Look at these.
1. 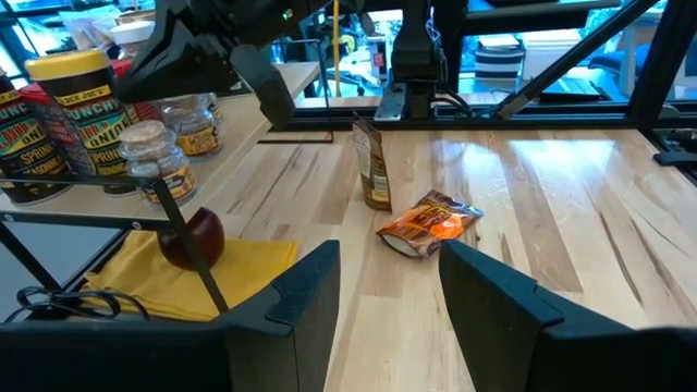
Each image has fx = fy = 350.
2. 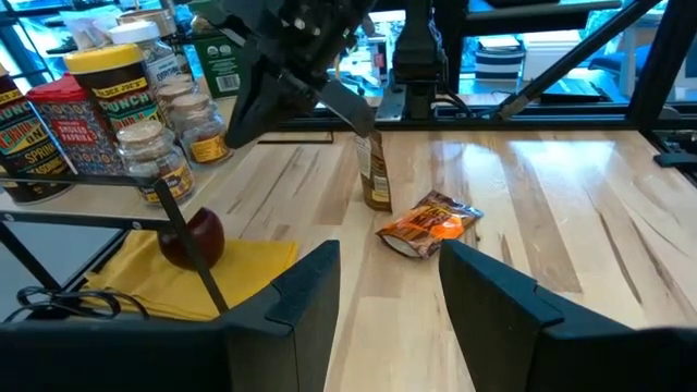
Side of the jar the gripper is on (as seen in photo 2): right
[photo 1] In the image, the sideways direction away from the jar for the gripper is right.
